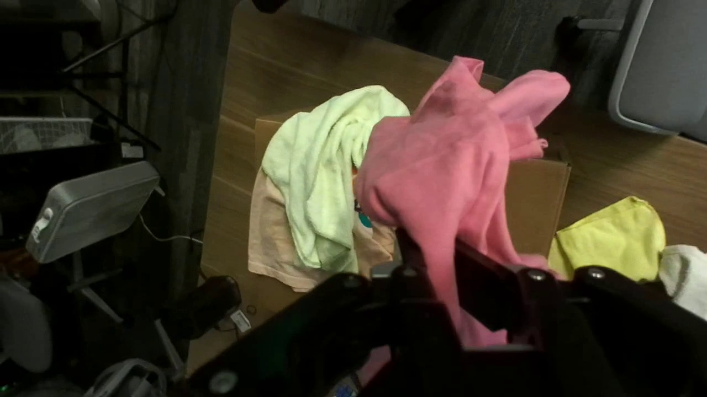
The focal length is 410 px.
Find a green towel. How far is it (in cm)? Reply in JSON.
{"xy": [317, 145], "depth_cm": 55.6}
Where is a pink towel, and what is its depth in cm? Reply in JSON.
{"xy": [440, 153], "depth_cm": 16.2}
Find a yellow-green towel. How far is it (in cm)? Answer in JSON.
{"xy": [615, 240], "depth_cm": 72.9}
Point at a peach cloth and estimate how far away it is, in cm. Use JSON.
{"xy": [273, 261], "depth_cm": 71.8}
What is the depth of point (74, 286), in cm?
266.2
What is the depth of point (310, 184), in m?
0.56
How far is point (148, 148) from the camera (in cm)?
224.4
